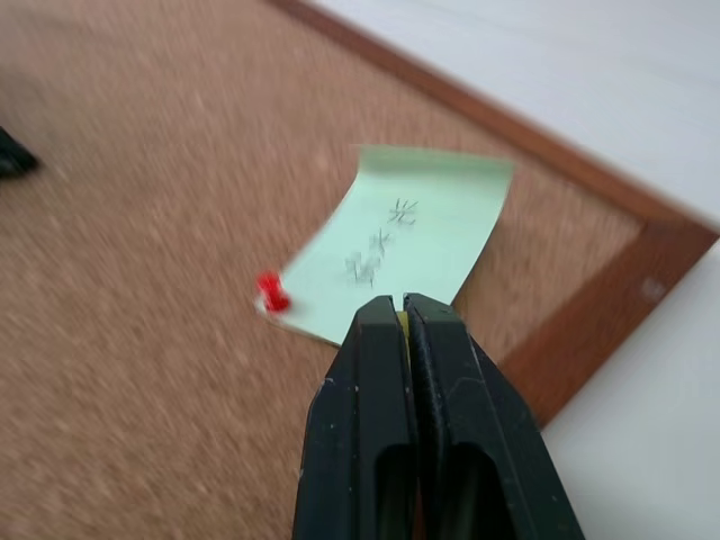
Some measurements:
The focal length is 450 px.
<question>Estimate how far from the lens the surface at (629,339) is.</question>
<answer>13.0 centimeters</answer>
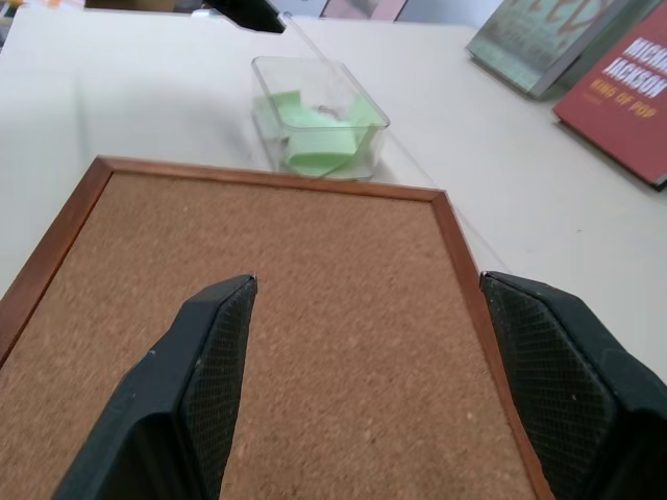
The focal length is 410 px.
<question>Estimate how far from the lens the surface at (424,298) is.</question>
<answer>27.7 centimeters</answer>
